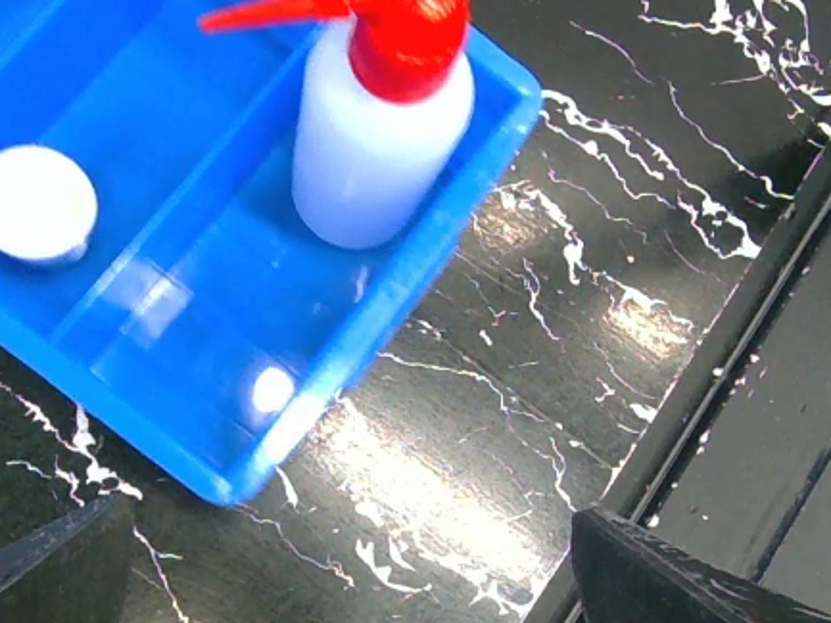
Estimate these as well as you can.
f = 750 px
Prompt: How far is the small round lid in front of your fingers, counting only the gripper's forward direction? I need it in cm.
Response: 17.7 cm.

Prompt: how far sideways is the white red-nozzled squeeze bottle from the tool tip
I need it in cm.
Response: 0.3 cm right.

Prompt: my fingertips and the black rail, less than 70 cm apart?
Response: Yes.

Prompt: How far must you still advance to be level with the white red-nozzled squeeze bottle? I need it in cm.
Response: 15.1 cm.

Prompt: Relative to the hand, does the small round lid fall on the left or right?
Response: Left.

